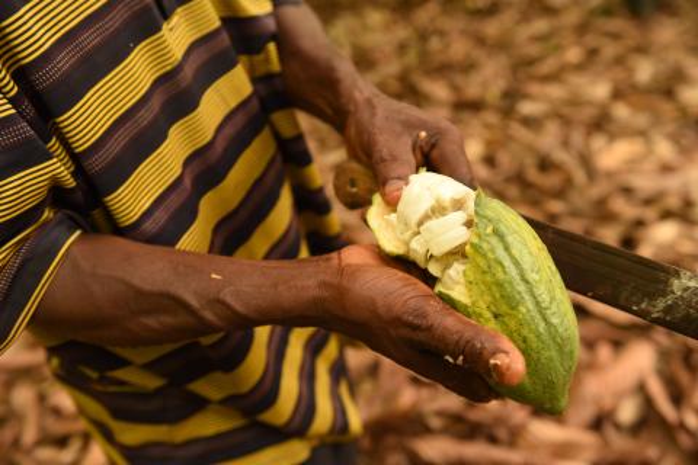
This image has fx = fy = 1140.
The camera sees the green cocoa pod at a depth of 730 mm.
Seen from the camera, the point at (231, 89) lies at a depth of 885 mm.
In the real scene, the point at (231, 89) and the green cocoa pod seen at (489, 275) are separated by 276 mm, point to point.
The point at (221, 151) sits 868 mm from the camera.
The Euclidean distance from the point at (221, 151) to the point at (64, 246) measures 176 mm.
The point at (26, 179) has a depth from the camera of 703 mm.
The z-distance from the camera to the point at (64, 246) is 731 mm.
